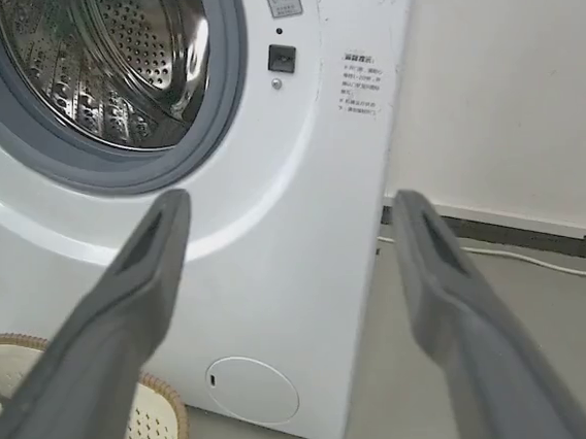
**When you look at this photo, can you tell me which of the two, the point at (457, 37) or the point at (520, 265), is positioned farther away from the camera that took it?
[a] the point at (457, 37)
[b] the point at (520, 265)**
b

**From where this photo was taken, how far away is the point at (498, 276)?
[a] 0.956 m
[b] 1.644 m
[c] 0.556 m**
a

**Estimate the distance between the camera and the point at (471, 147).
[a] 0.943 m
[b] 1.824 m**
a

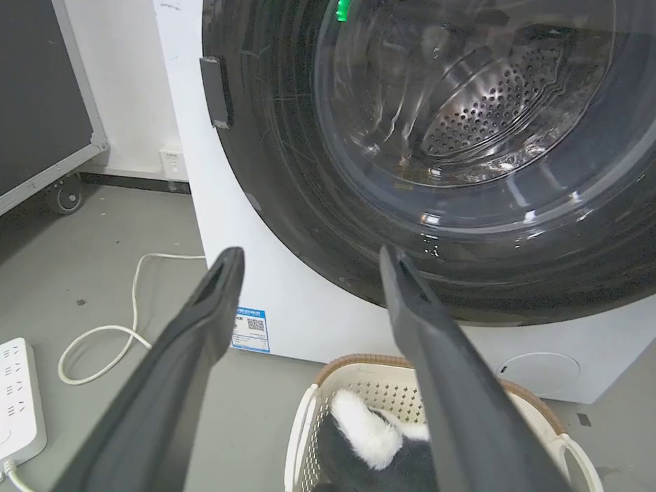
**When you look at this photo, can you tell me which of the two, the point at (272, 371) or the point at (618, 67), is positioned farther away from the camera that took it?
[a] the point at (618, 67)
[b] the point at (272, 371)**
b

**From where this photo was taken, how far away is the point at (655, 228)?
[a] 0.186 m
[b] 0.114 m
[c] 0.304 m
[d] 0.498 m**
c

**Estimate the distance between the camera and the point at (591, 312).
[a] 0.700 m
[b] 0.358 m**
b

